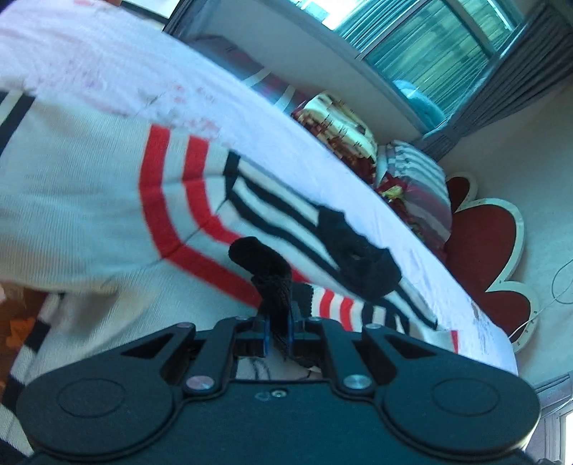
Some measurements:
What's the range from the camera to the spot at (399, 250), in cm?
Looks like 43.4 centimetres.
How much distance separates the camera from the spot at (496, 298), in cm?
The depth is 102.6 centimetres.
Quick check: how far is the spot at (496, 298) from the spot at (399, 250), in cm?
The distance is about 113.1 centimetres.
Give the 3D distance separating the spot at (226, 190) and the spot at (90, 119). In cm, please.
Looks like 15.0 centimetres.
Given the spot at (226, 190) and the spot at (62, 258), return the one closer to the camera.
That would be the spot at (62, 258).
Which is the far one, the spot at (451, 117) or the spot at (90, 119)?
That's the spot at (451, 117).
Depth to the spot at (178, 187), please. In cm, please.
Around 20.3 centimetres.
